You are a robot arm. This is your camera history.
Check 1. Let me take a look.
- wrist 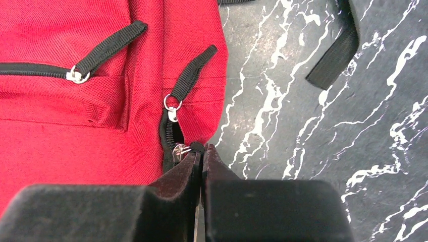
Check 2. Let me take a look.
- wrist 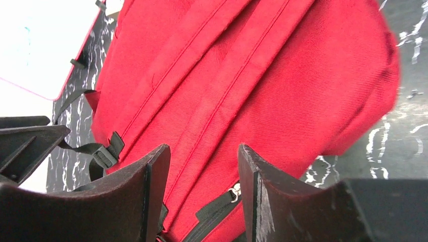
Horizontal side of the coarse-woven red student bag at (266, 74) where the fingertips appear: left
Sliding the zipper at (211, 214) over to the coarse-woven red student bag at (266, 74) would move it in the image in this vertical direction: up.
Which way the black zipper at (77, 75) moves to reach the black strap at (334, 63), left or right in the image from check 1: right.
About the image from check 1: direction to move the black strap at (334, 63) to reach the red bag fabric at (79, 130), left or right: left
